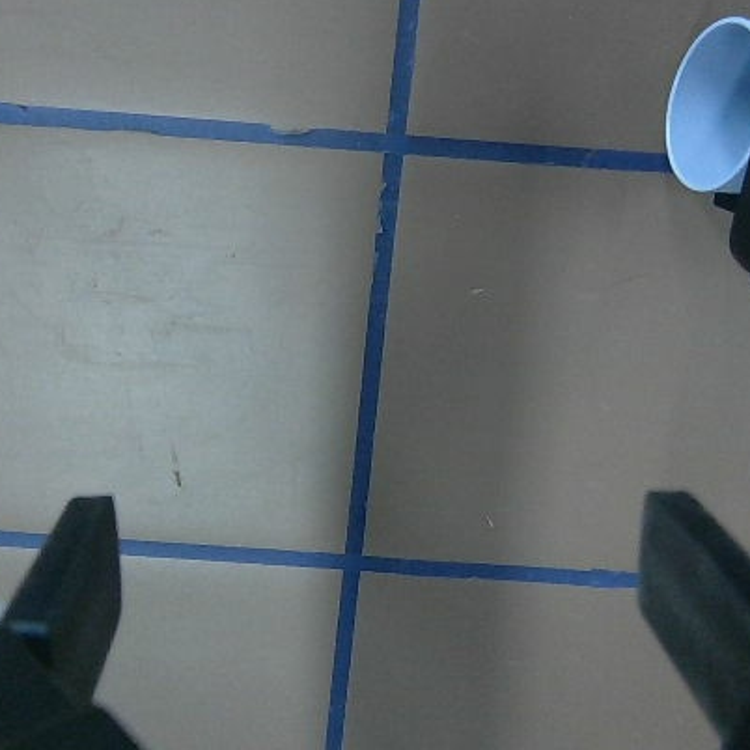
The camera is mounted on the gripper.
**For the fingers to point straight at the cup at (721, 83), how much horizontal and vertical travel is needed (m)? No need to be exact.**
0.18 m right / 0.09 m up

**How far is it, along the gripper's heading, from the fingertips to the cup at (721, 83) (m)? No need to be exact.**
0.29 m

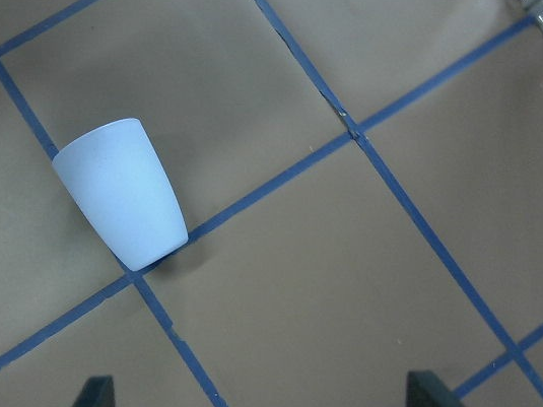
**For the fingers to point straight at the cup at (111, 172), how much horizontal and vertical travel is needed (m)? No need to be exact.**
0.10 m left / 0.07 m up

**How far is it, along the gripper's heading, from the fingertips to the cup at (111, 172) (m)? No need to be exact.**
0.19 m

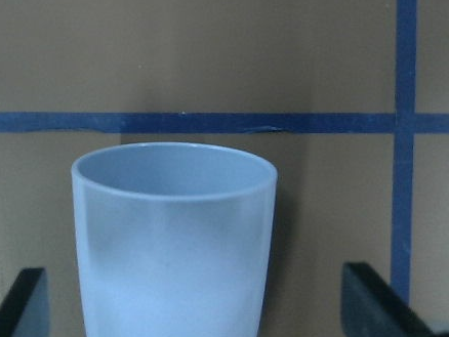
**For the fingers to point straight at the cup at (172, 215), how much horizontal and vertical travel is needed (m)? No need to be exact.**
0.01 m left / 0.02 m up

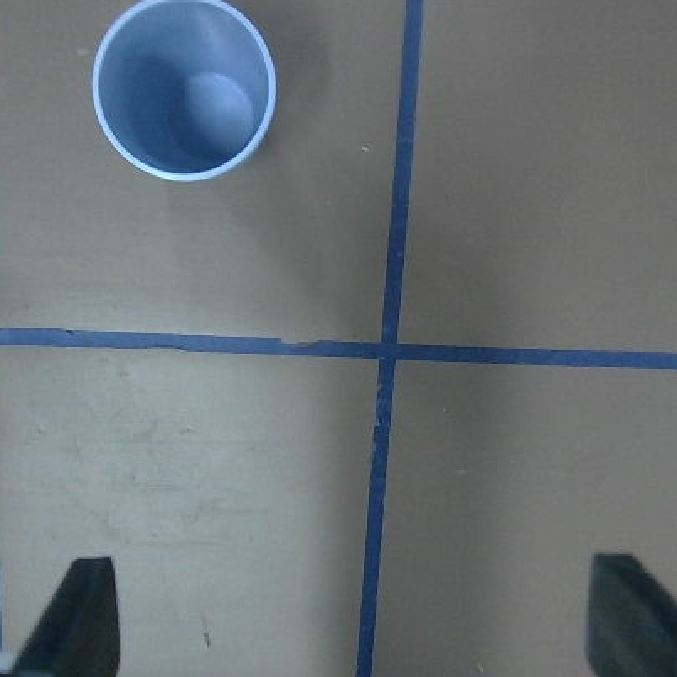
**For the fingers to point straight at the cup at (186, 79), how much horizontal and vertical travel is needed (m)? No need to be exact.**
0.08 m left / 0.14 m up

